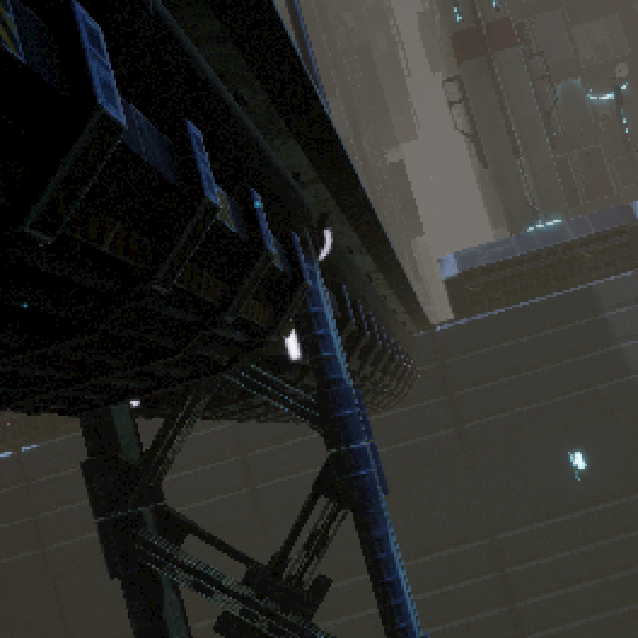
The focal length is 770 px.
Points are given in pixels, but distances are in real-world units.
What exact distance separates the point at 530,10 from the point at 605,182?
782cm

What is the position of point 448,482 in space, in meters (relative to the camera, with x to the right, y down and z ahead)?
(3.69, 4.57, 20.91)

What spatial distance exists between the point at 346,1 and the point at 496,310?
98.5 feet

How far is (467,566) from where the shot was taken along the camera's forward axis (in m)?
20.2

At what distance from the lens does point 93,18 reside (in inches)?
172

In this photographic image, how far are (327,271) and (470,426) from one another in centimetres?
1183

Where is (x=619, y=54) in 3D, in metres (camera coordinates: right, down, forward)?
(13.27, -11.50, 32.73)

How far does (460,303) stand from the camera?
21.9 meters

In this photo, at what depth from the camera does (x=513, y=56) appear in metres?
26.5

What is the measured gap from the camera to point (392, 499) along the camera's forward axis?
69.5 ft

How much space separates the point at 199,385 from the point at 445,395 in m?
13.5

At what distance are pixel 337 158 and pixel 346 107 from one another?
2729cm

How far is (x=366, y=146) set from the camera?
35.4 meters

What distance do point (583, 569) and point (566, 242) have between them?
9217 mm

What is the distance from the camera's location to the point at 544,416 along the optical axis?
20.4m

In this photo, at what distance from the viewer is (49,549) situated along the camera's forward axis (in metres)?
22.8

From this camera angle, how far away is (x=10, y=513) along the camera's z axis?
2318 centimetres

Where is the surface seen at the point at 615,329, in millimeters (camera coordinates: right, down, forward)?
(8274, 312, 20313)
